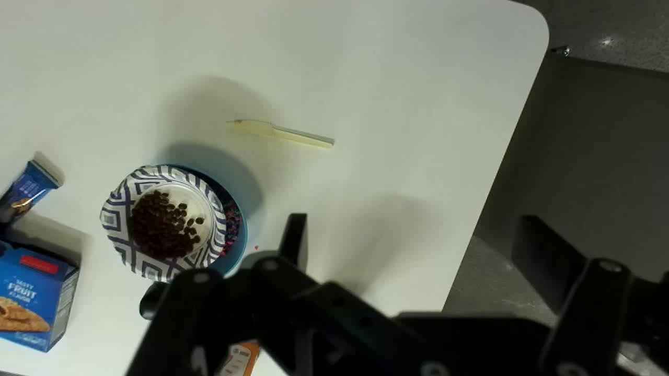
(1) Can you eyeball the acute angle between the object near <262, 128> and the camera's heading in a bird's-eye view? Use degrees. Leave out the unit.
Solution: 84
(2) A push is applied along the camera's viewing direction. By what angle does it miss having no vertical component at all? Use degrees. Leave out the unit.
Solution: 71
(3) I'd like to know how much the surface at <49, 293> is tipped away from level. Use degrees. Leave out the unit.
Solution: 7
